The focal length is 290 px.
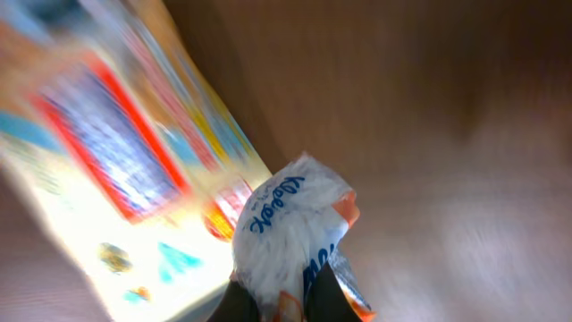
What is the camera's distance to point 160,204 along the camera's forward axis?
16.3 cm

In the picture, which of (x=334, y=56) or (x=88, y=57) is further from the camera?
(x=334, y=56)

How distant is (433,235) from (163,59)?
0.207m

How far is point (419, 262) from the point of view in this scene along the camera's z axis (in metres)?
0.208

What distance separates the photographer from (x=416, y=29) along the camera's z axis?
0.188 meters

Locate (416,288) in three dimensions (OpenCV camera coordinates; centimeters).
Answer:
(9.4, 9.3, 21.1)

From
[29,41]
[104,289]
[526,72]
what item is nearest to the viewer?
[29,41]

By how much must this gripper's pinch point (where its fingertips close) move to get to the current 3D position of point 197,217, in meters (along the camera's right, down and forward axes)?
(-0.051, -0.001, 0.073)

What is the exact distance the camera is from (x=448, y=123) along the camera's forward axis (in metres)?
0.197

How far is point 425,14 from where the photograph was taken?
0.187 meters

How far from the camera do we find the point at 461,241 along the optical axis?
20.9 cm

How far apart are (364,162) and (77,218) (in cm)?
17.7

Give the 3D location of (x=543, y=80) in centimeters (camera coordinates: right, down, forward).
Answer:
(17.7, -5.6, 19.8)

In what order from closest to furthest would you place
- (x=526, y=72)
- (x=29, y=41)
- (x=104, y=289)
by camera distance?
(x=29, y=41) < (x=104, y=289) < (x=526, y=72)

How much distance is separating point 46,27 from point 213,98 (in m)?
0.084

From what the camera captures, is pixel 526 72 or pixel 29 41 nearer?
pixel 29 41

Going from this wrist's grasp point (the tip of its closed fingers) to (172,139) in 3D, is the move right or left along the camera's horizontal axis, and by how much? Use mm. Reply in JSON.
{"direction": "left", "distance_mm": 61}

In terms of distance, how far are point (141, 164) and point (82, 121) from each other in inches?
1.44

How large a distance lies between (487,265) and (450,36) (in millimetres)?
166

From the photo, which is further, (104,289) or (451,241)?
(451,241)

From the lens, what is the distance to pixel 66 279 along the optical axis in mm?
191

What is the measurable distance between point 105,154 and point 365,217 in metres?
0.165

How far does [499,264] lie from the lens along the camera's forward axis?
0.700 feet

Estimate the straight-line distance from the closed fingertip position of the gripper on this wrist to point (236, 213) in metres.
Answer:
0.081

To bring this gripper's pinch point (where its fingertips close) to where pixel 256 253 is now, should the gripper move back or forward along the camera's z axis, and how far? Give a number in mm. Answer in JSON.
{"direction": "back", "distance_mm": 19}

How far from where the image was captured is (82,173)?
0.516 ft

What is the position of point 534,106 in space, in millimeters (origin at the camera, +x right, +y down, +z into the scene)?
(173, -38, 200)
